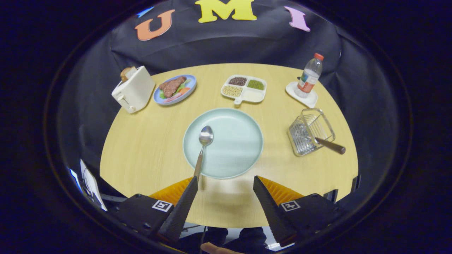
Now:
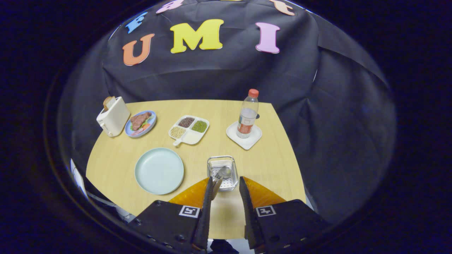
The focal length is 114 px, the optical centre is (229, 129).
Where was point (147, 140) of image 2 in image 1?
[190, 105]
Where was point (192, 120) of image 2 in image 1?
[245, 79]
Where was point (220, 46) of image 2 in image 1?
[254, 18]
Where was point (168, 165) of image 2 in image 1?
[235, 129]
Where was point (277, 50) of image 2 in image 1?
[308, 29]
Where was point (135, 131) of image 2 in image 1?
[169, 97]
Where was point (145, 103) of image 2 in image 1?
[171, 72]
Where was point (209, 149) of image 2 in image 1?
[275, 108]
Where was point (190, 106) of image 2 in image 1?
[232, 68]
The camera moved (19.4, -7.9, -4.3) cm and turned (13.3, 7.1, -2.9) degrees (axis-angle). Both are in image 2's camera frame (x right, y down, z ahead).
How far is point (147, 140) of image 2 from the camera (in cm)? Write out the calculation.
Same point in image 1: (190, 105)
Lens distortion: too large to triangulate
Depth ~ 42.8 cm
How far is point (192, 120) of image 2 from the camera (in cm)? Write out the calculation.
Same point in image 1: (245, 79)
Lens distortion: too large to triangulate
Depth ~ 53.0 cm
